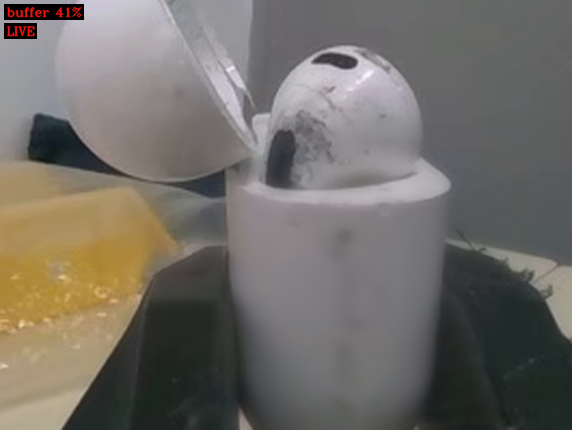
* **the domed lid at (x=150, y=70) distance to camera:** 2.9 in.
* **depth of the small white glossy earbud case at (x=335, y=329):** 3.0 in.
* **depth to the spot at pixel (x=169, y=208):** 23.4 in.
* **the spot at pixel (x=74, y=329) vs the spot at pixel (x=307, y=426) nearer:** The spot at pixel (x=307, y=426).
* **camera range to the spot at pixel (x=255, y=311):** 3.1 in.
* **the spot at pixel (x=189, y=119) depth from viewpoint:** 3.0 in.
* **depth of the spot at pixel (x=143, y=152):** 3.0 in.
